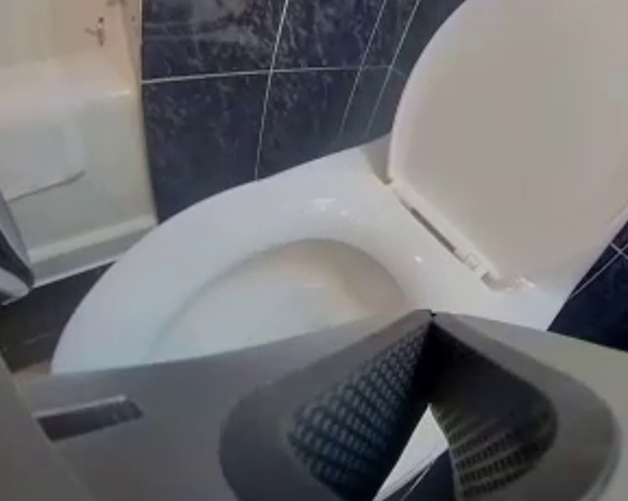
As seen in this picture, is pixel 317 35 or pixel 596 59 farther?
pixel 317 35

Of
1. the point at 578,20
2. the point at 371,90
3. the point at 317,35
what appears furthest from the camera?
the point at 371,90

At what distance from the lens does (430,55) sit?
0.39 metres

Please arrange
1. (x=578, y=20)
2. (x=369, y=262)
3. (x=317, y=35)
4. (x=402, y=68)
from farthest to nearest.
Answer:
(x=402, y=68) → (x=317, y=35) → (x=369, y=262) → (x=578, y=20)

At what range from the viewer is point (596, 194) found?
28.6 centimetres

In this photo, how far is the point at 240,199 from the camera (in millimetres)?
437

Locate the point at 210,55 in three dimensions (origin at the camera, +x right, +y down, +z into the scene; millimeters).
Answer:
(-192, -305, 505)

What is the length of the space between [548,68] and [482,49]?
3.78 inches

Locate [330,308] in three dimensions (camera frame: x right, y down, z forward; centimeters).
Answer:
(2.4, 9.1, 54.7)

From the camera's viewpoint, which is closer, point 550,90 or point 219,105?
point 550,90

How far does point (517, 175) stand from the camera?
0.36m

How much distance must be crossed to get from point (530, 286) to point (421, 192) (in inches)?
8.51

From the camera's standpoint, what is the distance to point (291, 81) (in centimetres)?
63.5

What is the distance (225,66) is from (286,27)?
12.9cm

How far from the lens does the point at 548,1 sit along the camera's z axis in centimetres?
25.1

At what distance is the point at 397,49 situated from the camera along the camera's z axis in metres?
0.69

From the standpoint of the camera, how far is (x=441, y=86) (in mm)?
397

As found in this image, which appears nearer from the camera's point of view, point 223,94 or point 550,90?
point 550,90

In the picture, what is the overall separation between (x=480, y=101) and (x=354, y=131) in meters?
0.55

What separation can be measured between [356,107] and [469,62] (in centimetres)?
47.8

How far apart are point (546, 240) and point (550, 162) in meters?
0.10

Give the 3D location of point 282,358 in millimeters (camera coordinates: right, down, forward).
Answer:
(-8, 25, 82)

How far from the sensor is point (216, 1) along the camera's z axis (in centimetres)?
43.0
